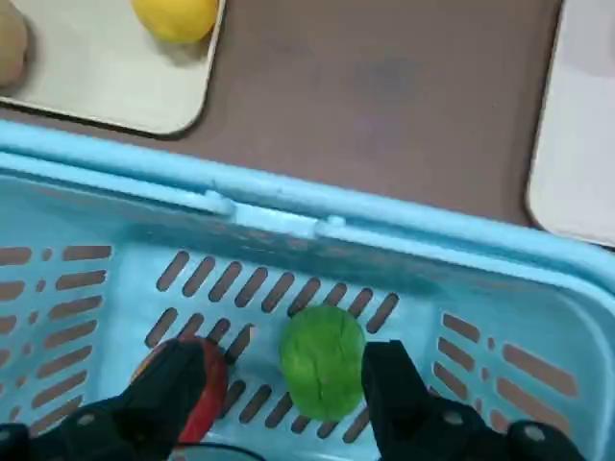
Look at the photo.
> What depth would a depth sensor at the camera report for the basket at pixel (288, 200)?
12.8 centimetres
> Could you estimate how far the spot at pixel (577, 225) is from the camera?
30.6 centimetres
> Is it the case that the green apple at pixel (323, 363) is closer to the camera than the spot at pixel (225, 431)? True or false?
true
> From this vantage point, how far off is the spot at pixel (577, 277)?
13.2 centimetres
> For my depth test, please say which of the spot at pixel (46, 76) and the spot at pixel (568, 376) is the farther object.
the spot at pixel (46, 76)
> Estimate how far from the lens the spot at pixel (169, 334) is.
30.1 centimetres
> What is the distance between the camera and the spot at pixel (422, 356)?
30.2 centimetres
